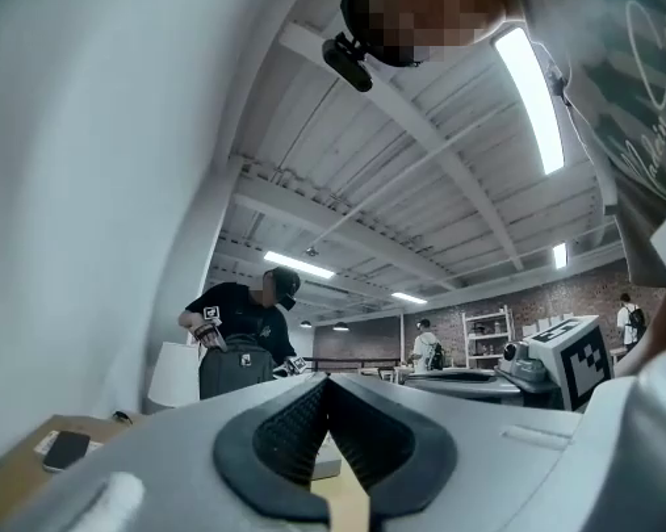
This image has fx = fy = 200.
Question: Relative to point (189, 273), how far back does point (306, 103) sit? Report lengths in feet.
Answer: ~0.6ft

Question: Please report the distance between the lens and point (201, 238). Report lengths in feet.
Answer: ~4.6ft

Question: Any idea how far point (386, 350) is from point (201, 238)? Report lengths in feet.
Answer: ~16.5ft

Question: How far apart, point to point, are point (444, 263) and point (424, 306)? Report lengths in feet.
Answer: ~5.3ft

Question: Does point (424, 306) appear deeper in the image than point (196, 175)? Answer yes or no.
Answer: Yes

